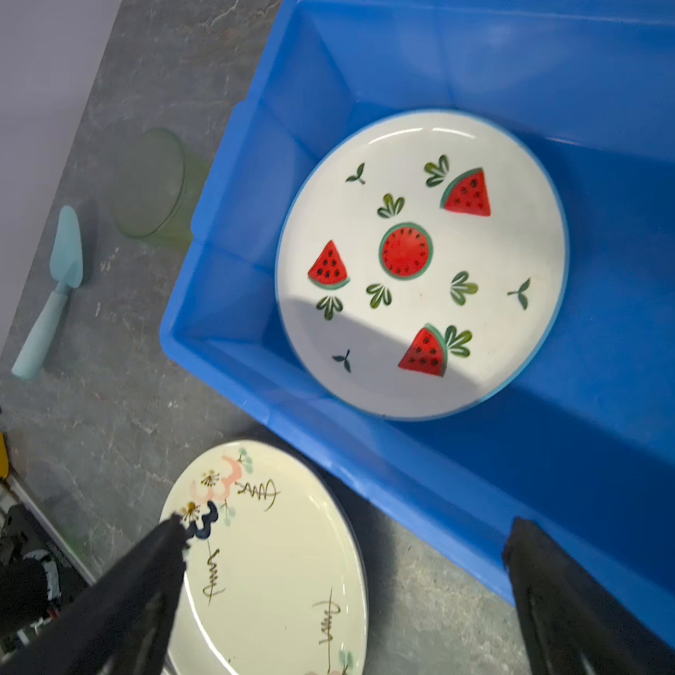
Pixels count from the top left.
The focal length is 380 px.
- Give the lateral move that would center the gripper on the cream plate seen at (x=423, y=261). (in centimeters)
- 6.0 centimeters right, more or less.
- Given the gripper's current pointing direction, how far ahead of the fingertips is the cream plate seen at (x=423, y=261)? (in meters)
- 0.202 meters forward.
